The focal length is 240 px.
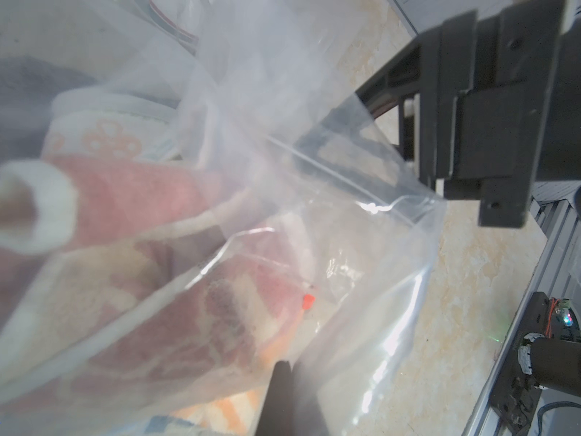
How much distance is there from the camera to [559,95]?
8.7 centimetres

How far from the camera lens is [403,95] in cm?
11.4

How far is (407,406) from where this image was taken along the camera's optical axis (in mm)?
285

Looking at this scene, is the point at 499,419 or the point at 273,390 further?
the point at 499,419

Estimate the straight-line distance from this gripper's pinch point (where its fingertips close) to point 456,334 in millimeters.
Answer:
344

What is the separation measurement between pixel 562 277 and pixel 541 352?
18.6cm

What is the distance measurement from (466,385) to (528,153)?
36.1 centimetres

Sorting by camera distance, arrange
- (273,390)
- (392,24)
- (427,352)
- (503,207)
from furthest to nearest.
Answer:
(392,24) > (427,352) > (503,207) > (273,390)

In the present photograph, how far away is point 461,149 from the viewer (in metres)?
0.10

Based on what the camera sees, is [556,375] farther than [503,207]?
Yes

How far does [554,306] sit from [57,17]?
0.71 m

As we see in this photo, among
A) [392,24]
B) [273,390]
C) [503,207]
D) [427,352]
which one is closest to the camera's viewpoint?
[273,390]

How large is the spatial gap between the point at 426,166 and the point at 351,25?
350mm

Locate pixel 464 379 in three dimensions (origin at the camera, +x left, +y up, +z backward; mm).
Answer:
(-228, -200, -326)

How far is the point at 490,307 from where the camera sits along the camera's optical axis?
370 mm

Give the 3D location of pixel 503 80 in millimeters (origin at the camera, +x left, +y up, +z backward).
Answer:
(-72, 44, -88)

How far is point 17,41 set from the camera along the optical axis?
0.596 ft

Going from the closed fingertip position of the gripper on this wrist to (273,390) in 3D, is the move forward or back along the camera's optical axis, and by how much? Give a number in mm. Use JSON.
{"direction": "back", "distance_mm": 19}

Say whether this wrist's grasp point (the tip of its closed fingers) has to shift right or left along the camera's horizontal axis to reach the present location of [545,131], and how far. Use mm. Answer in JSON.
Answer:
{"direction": "right", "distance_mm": 96}

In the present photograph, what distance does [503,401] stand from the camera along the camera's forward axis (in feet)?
1.08

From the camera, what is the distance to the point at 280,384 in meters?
0.08

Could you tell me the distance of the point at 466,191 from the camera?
10.8 centimetres

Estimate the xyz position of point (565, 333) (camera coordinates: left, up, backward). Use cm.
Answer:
(-43.6, -17.1, -40.1)

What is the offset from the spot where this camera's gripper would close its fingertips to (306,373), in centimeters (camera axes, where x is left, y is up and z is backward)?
(-1.0, 0.3, 1.0)

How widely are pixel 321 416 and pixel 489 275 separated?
16.95 inches

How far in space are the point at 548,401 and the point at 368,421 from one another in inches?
11.42

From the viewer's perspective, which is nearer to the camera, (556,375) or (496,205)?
(496,205)
